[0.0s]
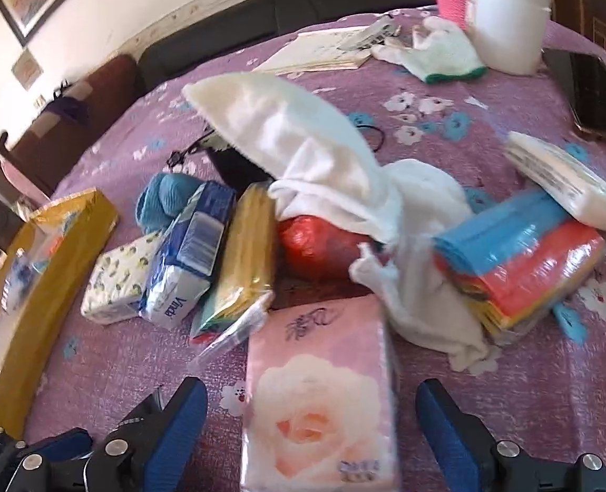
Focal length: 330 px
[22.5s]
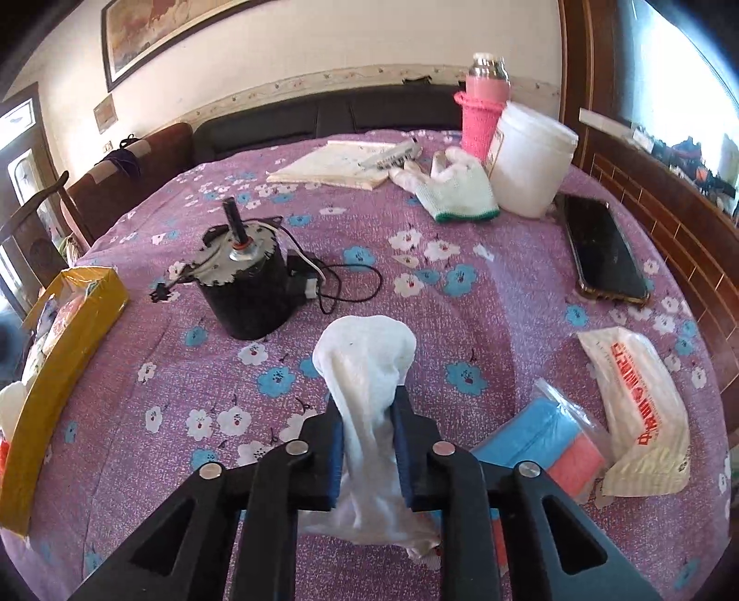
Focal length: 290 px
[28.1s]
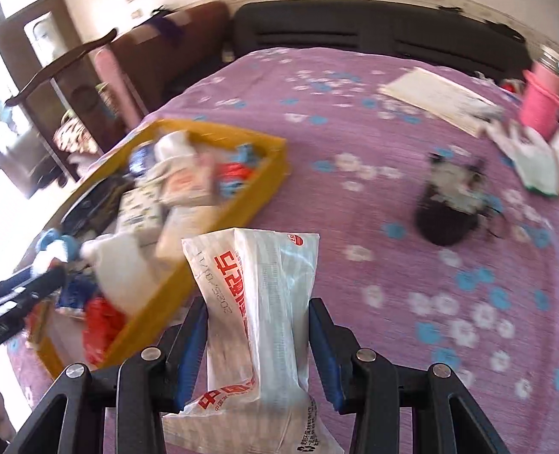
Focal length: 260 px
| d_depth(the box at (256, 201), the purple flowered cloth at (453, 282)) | 6 centimetres |
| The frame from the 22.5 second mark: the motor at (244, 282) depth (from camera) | 14 centimetres |
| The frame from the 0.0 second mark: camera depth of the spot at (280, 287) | 17 centimetres |
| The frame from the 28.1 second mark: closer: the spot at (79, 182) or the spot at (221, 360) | The spot at (221, 360) |
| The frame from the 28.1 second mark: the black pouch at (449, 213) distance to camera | 18 centimetres |
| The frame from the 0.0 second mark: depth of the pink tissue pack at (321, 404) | 10 centimetres |
